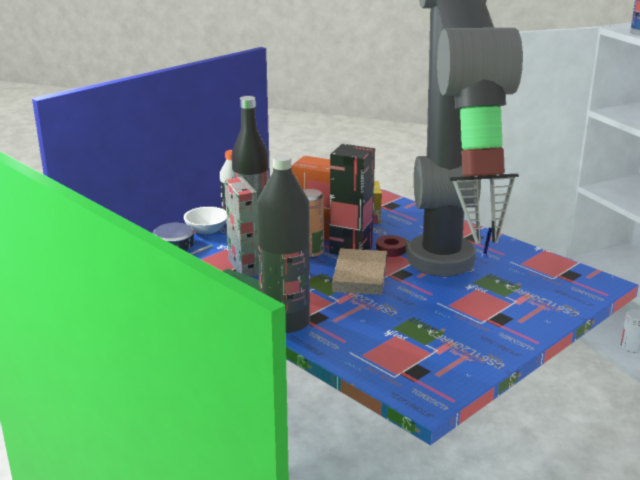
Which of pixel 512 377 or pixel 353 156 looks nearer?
pixel 512 377

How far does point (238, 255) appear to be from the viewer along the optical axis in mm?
1701

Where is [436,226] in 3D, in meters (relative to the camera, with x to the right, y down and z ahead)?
(0.227, -0.026, 1.698)

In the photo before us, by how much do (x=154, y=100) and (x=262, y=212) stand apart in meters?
0.76

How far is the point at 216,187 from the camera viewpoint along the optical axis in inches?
90.77

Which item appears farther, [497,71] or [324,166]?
[324,166]

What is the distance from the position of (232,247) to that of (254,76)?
70.0 centimetres

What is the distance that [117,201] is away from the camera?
2.10 meters

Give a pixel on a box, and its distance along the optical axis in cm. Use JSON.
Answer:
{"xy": [351, 197], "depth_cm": 172.8}

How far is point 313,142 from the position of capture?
446.9 centimetres

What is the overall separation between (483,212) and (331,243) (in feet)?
3.15

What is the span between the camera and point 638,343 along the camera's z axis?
2691 mm

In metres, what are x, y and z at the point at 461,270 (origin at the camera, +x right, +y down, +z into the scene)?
(0.278, 0.060, 1.713)

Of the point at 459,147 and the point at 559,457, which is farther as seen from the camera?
the point at 559,457

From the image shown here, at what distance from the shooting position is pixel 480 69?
1320 mm

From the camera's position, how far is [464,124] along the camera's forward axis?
136.2cm

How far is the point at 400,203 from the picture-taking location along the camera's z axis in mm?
2032

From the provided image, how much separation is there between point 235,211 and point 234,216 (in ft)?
0.05
